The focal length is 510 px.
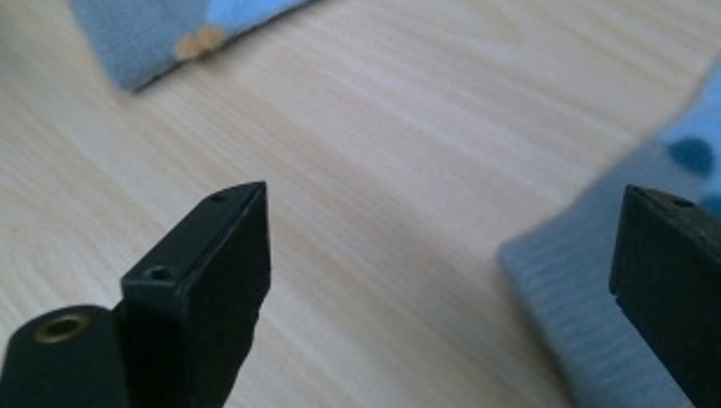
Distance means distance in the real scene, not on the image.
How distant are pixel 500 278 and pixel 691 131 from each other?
0.072 m

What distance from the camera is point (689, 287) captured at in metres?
0.075

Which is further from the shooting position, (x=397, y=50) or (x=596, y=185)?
(x=397, y=50)

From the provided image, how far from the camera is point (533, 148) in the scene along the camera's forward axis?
0.164 metres

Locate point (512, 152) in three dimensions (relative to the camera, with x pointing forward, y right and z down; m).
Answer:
(0.165, 0.050, -0.017)

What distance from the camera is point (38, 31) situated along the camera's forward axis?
23.0 centimetres

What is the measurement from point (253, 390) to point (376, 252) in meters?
0.055

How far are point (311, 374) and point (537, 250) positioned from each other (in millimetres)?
76

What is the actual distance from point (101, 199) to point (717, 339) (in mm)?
192

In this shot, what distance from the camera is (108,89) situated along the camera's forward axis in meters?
0.210

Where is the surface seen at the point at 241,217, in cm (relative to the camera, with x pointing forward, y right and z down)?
(8.6, -2.0, 0.2)

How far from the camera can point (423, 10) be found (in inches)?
7.55

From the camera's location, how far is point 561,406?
138 mm

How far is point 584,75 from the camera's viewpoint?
16.8 cm

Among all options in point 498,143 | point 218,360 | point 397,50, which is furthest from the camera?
point 397,50

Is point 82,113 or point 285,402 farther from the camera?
point 82,113

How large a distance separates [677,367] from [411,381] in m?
0.083

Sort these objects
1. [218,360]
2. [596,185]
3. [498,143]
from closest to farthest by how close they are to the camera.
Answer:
[218,360] < [596,185] < [498,143]

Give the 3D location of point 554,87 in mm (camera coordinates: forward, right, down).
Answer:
(170, 67, -40)

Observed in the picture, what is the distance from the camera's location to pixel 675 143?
14.3 centimetres

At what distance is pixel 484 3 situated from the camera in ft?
0.614

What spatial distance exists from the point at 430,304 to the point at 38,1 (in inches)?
8.88
